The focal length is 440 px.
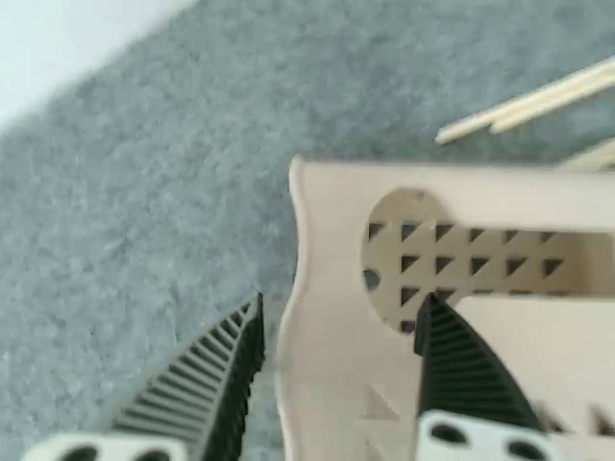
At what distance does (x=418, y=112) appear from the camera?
0.699 ft

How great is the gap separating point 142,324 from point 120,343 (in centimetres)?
1.4

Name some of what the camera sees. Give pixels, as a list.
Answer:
- basket (328, 403)

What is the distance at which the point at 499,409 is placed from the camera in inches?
3.17

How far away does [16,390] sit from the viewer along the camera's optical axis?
21.5 centimetres

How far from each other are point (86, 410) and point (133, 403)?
156 mm

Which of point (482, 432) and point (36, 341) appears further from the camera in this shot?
point (36, 341)

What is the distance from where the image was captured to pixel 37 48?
0.231 metres

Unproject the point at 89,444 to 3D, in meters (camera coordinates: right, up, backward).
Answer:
(-0.034, -0.035, -0.071)

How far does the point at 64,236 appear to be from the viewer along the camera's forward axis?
0.730ft

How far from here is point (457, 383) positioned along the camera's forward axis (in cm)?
8.7

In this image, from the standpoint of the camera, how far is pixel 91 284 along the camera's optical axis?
0.219m

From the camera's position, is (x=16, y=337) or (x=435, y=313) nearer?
(x=435, y=313)

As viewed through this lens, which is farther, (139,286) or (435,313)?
(139,286)

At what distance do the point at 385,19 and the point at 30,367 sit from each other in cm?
24.6

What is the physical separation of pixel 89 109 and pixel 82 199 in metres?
0.048

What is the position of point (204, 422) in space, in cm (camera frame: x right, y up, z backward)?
(-1.7, -3.6, -8.1)

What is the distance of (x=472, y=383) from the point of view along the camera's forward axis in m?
0.087
